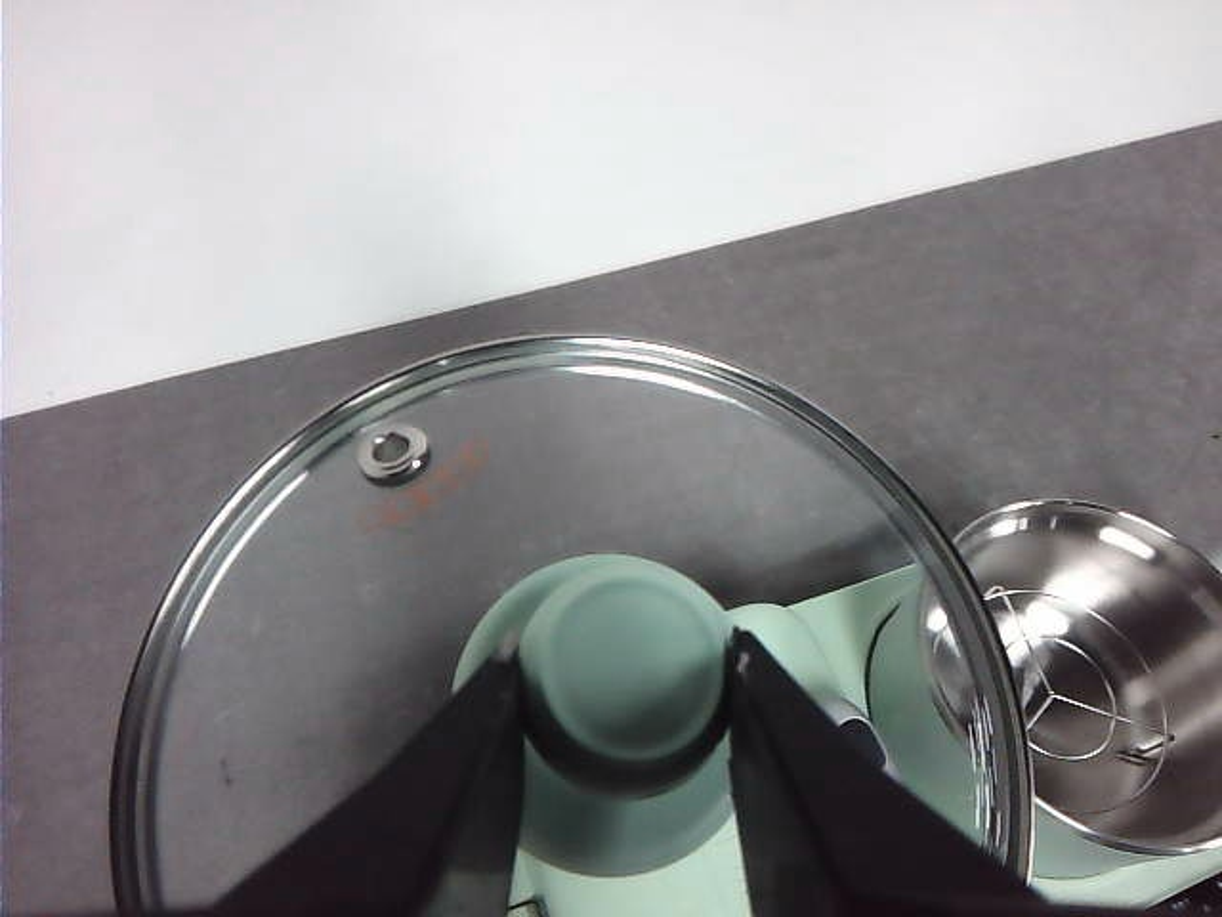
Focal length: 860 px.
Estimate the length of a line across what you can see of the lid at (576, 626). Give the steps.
True span ≈ 15.3 cm
Endpoints: (151, 626), (990, 626)
Span in pixels = 990 - 151 = 839 px
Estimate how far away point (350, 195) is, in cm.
53.2
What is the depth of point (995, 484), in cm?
58.9
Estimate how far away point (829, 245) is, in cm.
70.2
